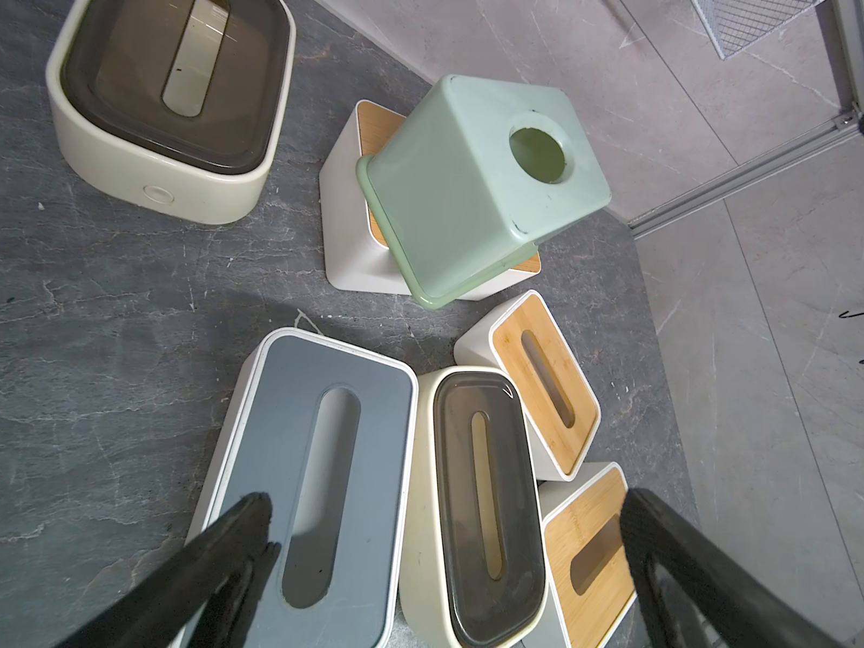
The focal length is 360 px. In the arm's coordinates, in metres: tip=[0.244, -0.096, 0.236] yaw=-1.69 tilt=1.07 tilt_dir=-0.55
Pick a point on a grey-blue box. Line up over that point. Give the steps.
Grey-blue box: at (319, 477)
Spot straight below the gripper: (254, 504)
Gap right in the picture ≈ 0.024 m
Gap up in the picture ≈ 0.015 m
Picture right, in the arm's axes = (cos(yaw), sin(yaw)) = (cos(-1.69), sin(-1.69)) = (-0.119, -0.993)
Picture up, in the arm's axes = (-sin(yaw), cos(yaw)) = (0.993, -0.119)
Move = gap right × picture right + gap up × picture up = 0.024 × (-0.119, -0.993) + 0.015 × (0.993, -0.119) = (0.012, -0.026) m
Goal = tip + move = (0.244, -0.096) + (0.012, -0.026) = (0.256, -0.122) m
Length of the move = √(0.012² + (-0.026)²) = 0.029 m
Lined up to begin with (within 0.02 m)? 0.029 ≥ 0.02, so no
